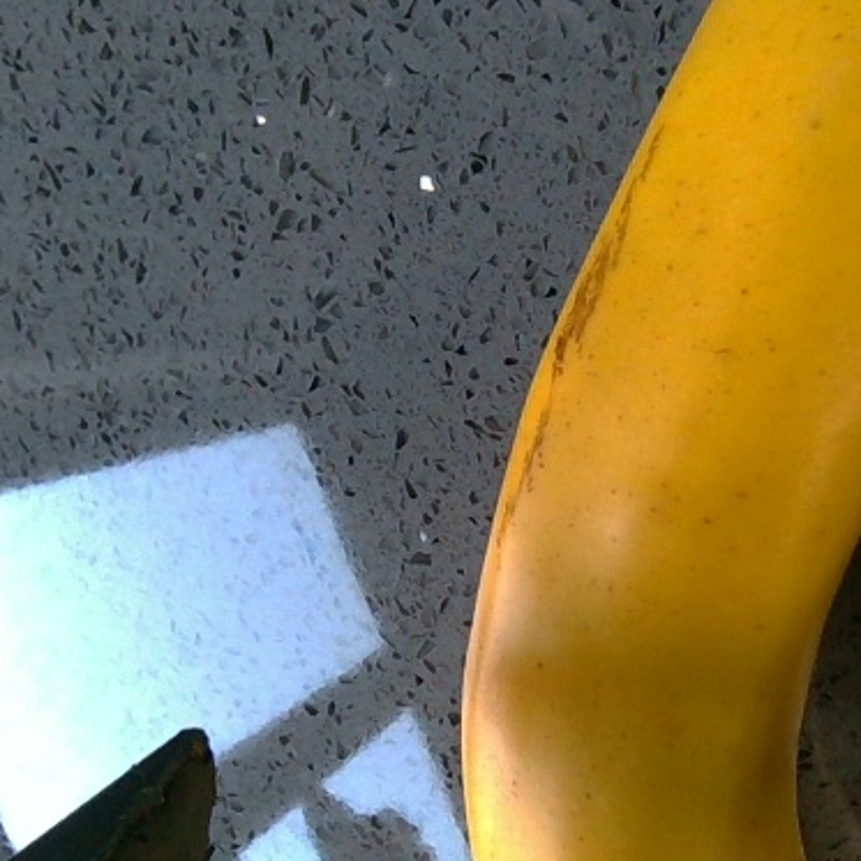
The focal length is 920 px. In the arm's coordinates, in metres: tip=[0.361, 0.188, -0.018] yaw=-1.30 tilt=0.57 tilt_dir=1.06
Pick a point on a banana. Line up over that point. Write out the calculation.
Banana: at (855, 162)
Where the gripper would land: (591, 762)
Offset right in the image ≈ 0.024 m
Offset up in the image ≈ 0.058 m
Image right, in the arm's axes = (cos(yaw), sin(yaw)) = (cos(-1.30), sin(-1.30)) = (0.267, -0.964)
Image up, in the arm's axes = (-sin(yaw), cos(yaw)) = (0.964, 0.267)
Move = offset right × image right + offset up × image up = 0.024 × (0.267, -0.964) + 0.058 × (0.964, 0.267) = (0.062, -0.008) m
Goal = tip + move = (0.361, 0.188) + (0.062, -0.008) = (0.423, 0.180) m
Length of the move = √(0.062² + (-0.008)²) = 0.063 m
Lined up before moving (within 0.02 m)? 0.063 ≥ 0.02, so no
